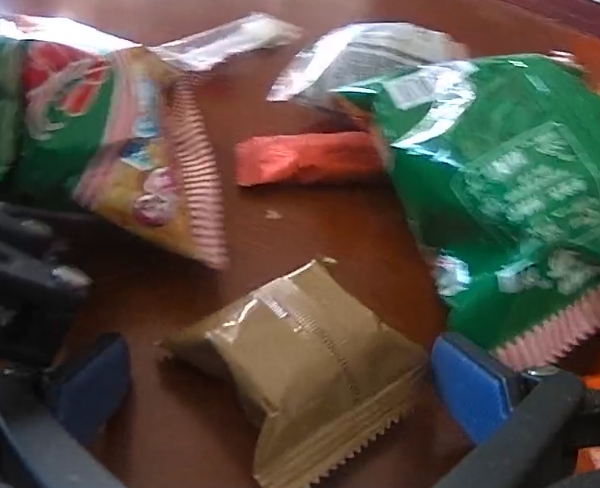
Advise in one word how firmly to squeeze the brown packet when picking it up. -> Gently
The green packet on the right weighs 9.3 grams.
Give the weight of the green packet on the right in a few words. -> 9.3 grams
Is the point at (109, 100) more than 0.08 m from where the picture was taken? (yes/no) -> yes
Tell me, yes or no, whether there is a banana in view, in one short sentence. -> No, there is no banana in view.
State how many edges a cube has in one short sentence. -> A cube has twelve edges.
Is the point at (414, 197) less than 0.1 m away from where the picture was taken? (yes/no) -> no
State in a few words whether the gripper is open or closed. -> It is open
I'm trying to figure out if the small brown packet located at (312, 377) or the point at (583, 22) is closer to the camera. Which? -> small brown packet located at (312, 377)
